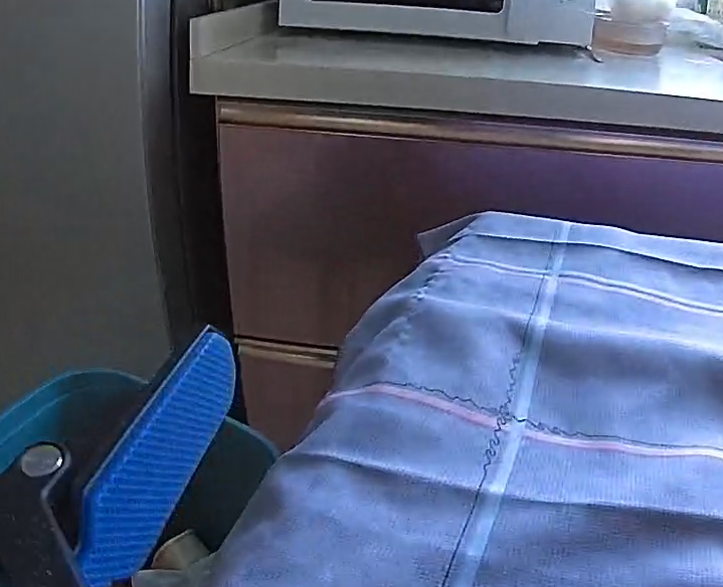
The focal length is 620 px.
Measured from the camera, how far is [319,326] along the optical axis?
2.595ft

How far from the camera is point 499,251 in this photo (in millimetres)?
430

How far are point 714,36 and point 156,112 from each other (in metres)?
0.98

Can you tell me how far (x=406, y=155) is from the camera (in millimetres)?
659

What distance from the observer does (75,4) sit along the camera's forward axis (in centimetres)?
54.4

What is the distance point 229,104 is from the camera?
669 mm

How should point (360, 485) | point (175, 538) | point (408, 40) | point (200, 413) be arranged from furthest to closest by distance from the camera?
1. point (408, 40)
2. point (175, 538)
3. point (360, 485)
4. point (200, 413)

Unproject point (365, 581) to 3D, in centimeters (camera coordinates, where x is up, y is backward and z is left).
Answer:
(-10.5, -20.9, 0.3)

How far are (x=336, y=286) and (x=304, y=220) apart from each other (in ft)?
0.30

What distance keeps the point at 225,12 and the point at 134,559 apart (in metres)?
0.73

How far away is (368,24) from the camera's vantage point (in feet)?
2.56

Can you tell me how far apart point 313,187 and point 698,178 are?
0.44 metres

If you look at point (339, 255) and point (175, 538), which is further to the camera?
point (339, 255)

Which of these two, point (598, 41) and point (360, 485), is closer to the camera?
point (360, 485)

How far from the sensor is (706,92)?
0.60 m

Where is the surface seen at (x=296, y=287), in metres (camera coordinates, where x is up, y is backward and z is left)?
(0.005, -0.768, 0.081)

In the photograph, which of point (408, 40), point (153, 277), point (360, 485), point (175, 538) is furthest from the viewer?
point (408, 40)

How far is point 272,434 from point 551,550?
0.71m

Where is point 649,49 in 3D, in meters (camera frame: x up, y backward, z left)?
(0.374, -0.842, -0.448)

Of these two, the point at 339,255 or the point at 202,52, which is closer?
the point at 202,52

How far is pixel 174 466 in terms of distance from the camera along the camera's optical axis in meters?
0.10

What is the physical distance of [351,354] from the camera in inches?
14.05

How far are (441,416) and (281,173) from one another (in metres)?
0.47
